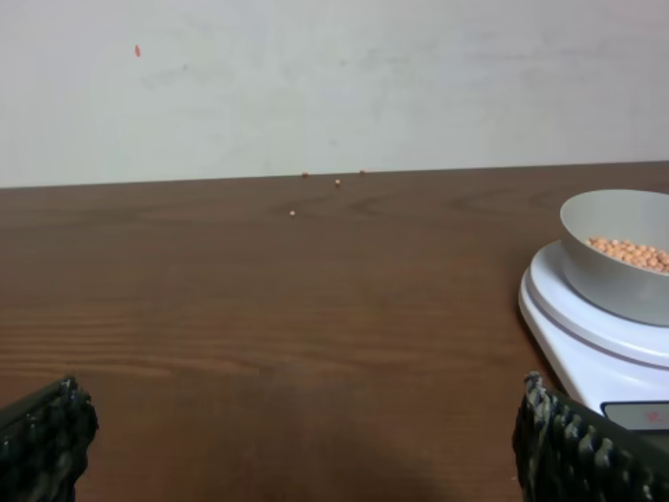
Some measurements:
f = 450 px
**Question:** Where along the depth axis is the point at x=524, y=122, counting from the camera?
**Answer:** Roughly 59 centimetres.

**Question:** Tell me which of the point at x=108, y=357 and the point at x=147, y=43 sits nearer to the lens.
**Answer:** The point at x=108, y=357.

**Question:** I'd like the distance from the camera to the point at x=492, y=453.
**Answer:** Roughly 26 centimetres.

